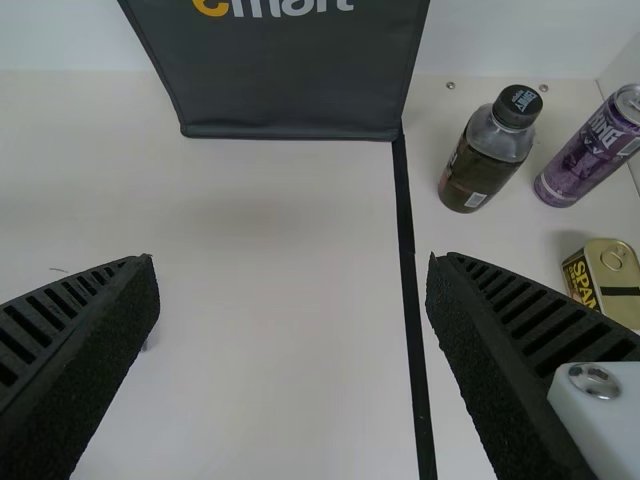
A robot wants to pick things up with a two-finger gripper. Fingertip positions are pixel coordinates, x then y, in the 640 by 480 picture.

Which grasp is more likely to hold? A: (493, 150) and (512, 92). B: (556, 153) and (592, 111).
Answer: A

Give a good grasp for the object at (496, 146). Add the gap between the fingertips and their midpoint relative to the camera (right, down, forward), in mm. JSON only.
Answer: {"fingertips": [[470, 100], [550, 136]], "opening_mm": 83, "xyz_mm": [186, -120, 385]}

